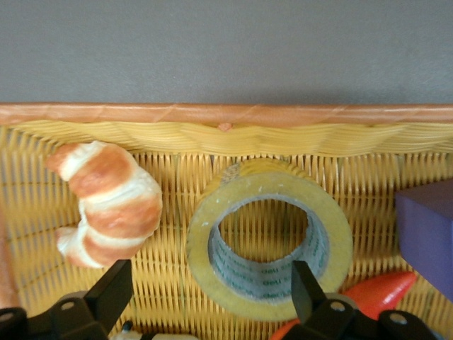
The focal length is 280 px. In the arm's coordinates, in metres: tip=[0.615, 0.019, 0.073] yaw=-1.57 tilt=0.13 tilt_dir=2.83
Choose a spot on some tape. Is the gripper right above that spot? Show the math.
Tape: at (205, 262)
Spot straight below the gripper: (217, 244)
Error right in the picture ≈ -0.007 m
Error up in the picture ≈ -0.006 m
Picture right, in the arm's axes = (cos(yaw), sin(yaw)) = (cos(-1.57), sin(-1.57)) = (0.001, -1.000)
Picture up, in the arm's axes = (-sin(yaw), cos(yaw)) = (1.000, 0.001)
Move = error right * picture right + error up * picture up = -0.007 * (0.001, -1.000) + (-0.006) * (1.000, 0.001) = (-0.006, 0.007) m
New position = tip + move = (0.615, 0.019) + (-0.006, 0.007) = (0.609, 0.026) m
Distance to move = sqrt((-0.006)^2 + 0.007^2) = 0.009 m
Lined up (within 0.02 m)? 0.009 < 0.02, so yes
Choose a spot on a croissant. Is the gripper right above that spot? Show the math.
Croissant: at (107, 201)
Spot straight below the gripper: (217, 244)
Error right in the picture ≈ -0.071 m
Error up in the picture ≈ 0.040 m
Picture right, in the arm's axes = (cos(yaw), sin(yaw)) = (cos(-1.57), sin(-1.57)) = (0.001, -1.000)
Picture up, in the arm's axes = (-sin(yaw), cos(yaw)) = (1.000, 0.001)
Move = error right * picture right + error up * picture up = -0.071 * (0.001, -1.000) + 0.040 * (1.000, 0.001) = (0.040, 0.071) m
New position = tip + move = (0.615, 0.019) + (0.040, 0.071) = (0.655, 0.090) m
Distance to move = sqrt(0.040^2 + 0.071^2) = 0.081 m
Lined up (within 0.02 m)? 0.081 >= 0.02, so no
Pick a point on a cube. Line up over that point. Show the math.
Cube: at (428, 234)
Spot straight below the gripper: (217, 244)
Error right in the picture ≈ 0.145 m
Error up in the picture ≈ 0.013 m
Picture right, in the arm's axes = (cos(yaw), sin(yaw)) = (cos(-1.57), sin(-1.57)) = (0.001, -1.000)
Picture up, in the arm's axes = (-sin(yaw), cos(yaw)) = (1.000, 0.001)
Move = error right * picture right + error up * picture up = 0.145 * (0.001, -1.000) + 0.013 * (1.000, 0.001) = (0.013, -0.145) m
New position = tip + move = (0.615, 0.019) + (0.013, -0.145) = (0.628, -0.126) m
Distance to move = sqrt(0.013^2 + (-0.145)^2) = 0.146 m
Lined up already (within 0.02 m)? 0.146 >= 0.02, so no
